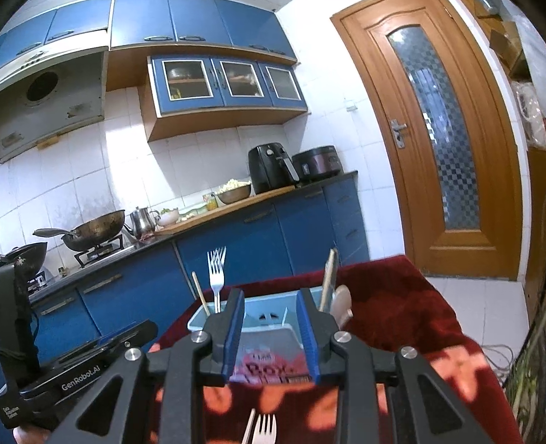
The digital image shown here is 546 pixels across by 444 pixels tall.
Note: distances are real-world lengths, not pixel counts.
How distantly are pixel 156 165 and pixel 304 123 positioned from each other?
3.635 feet

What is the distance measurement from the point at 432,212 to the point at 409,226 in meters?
0.193

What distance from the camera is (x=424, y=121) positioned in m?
0.996

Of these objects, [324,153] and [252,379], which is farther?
[324,153]

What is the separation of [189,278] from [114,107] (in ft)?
3.625

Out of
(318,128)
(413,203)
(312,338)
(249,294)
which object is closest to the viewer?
(312,338)

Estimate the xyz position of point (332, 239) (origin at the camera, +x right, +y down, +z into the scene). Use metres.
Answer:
(0.338, 0.099, 1.258)

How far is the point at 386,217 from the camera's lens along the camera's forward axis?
1.391m

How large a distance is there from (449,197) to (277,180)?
105.1 cm

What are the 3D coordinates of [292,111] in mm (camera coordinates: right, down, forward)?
(137, -786, 1458)

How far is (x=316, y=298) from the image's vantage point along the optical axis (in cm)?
26.5

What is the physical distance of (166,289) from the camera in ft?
2.210

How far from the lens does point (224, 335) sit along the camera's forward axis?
7.9 cm

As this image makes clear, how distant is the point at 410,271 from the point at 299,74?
1638 millimetres

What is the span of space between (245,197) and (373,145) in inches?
34.86

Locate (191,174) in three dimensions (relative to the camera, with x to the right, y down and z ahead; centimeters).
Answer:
(-48.3, -28.9, 126.5)

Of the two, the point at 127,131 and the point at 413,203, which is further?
the point at 413,203

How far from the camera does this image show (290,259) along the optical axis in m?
1.044

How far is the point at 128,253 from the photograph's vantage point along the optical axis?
58.5cm

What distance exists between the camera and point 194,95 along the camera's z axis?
3.202 ft

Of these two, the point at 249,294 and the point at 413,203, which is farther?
the point at 413,203

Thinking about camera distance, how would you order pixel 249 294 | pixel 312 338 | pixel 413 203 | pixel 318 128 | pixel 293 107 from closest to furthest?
pixel 312 338
pixel 249 294
pixel 413 203
pixel 293 107
pixel 318 128

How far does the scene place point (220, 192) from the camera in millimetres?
1121
